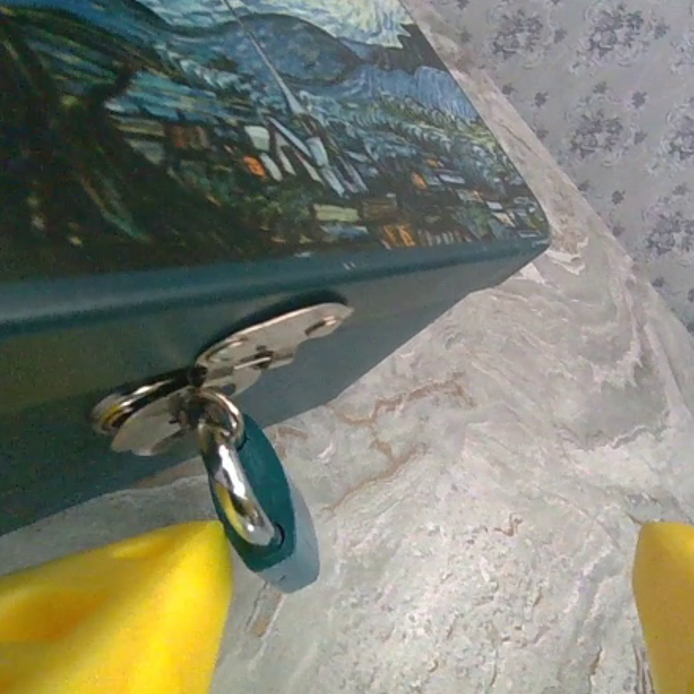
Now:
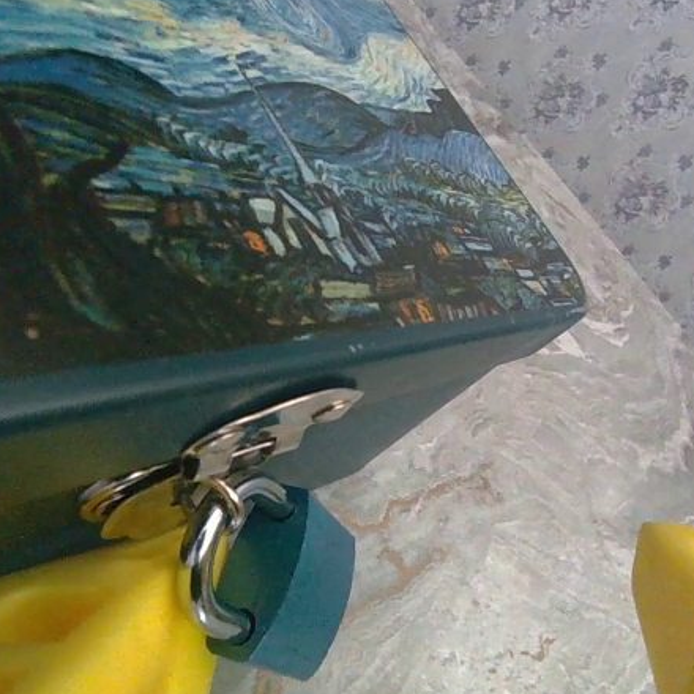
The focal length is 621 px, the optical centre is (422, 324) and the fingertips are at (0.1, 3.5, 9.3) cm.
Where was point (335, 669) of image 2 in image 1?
[340, 534]
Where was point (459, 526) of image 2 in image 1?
[438, 424]
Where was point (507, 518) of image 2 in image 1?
[479, 419]
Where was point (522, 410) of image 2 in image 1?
[489, 328]
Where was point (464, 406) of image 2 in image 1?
[439, 322]
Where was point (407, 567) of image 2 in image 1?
[395, 456]
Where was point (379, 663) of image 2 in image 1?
[376, 531]
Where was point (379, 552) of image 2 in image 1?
[370, 443]
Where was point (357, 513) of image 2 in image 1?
[349, 410]
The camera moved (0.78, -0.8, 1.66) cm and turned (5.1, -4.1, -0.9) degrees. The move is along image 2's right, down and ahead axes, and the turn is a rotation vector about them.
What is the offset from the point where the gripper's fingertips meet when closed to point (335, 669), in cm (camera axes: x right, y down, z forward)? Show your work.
Same point in image 1: (340, 534)
Lens distortion: small
With the camera's turn undone = (340, 534) rotated by (-5.1, 4.1, 0.9) degrees = (379, 595)
Parallax in y = 595 - 669 = -74 px
Pixels from centre = 595 - 324 = 271 px
Depth = (focal length * move down - pixels from centre * move ahead) / parallax = (621 * (-0.8) - 271 * 1.66) / (-74) = (-496.8 - 449.86) / (-74) = -946.66 / (-74) = 12.8 cm
Right of the camera = (x - centre x) * depth / focal length = (335 - 422) * 12.8 / 621 = -1.8 cm
Down from the camera = (y - centre y) * depth / focal length = (669 - 324) * 12.8 / 621 = 7.1 cm
From the fingertips = (right, down, depth) - fingertips = (-1.8, 7.1, 12.8) - (0.1, 3.5, 9.3) = (-1.9, 3.6, 3.5) cm
Between the fingers? no
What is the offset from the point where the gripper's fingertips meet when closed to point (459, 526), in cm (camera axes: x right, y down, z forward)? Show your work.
Same point in image 1: (438, 424)
Lens distortion: small
With the camera's turn undone = (438, 424) rotated by (-5.1, 4.1, 0.9) degrees = (481, 483)
Parallax in y = 483 - 526 = -43 px
Pixels from centre = 483 - 324 = 159 px
Depth = (focal length * move down - pixels from centre * move ahead) / parallax = (621 * (-0.8) - 159 * 1.66) / (-43) = (-496.8 - 263.94) / (-43) = -760.74 / (-43) = 17.7 cm
Right of the camera = (x - centre x) * depth / focal length = (459 - 422) * 17.7 / 621 = 1.1 cm
Down from the camera = (y - centre y) * depth / focal length = (526 - 324) * 17.7 / 621 = 5.8 cm
From the fingertips = (right, down, depth) - fingertips = (1.1, 5.8, 17.7) - (0.1, 3.5, 9.3) = (1.0, 2.3, 8.4) cm
Between the fingers? no
